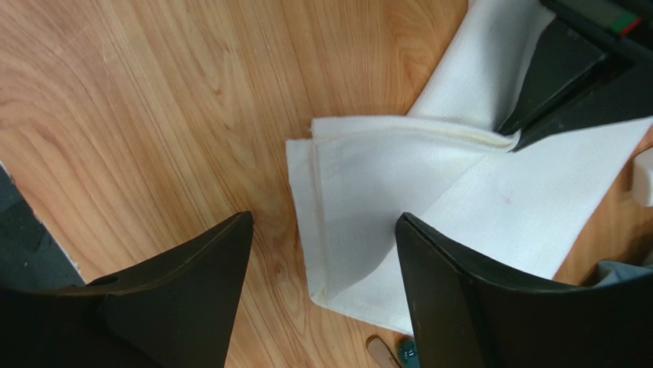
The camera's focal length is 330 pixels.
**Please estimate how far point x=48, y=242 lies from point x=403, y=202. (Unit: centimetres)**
16 centimetres

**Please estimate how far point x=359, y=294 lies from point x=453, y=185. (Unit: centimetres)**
8 centimetres

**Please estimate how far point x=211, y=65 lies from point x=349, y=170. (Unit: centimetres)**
8 centimetres

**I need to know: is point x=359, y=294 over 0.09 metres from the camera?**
yes

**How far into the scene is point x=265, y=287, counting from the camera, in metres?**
0.16 metres

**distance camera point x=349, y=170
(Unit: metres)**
0.16 metres

